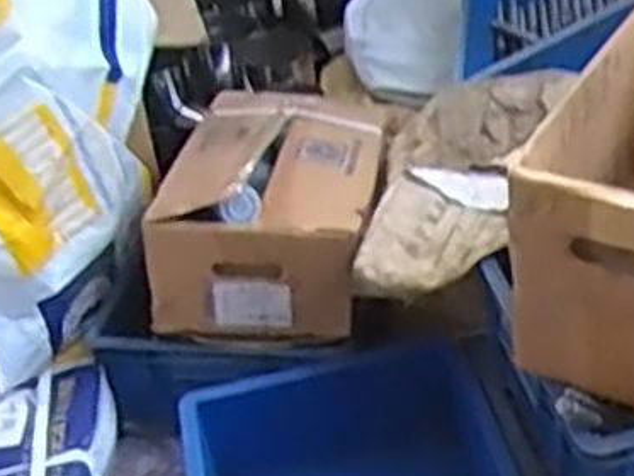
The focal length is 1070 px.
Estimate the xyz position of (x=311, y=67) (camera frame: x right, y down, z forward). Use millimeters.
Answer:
(-5, -266, 1695)

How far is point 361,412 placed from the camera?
1.125m

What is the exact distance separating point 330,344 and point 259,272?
0.115m

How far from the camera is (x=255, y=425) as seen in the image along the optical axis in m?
1.135

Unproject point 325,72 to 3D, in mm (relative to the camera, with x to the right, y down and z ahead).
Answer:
(16, -255, 1668)

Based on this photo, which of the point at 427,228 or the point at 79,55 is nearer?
the point at 427,228

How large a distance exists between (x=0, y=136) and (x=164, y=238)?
0.196m

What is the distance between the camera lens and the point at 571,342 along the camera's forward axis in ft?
2.757

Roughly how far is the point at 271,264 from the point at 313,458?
21.7 centimetres

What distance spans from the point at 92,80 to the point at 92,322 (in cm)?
26.7

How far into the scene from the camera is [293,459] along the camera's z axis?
45.15 inches

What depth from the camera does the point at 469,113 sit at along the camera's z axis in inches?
49.96

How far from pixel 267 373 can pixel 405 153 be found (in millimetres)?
282

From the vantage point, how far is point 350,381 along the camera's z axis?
1130 mm

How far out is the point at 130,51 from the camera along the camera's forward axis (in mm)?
1202

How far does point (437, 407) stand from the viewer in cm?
110.8

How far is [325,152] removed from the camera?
1.259 metres

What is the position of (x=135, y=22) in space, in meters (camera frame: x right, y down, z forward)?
(-0.193, -0.232, 1.203)

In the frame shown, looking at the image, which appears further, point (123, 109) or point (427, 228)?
point (123, 109)

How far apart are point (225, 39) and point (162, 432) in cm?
73.9
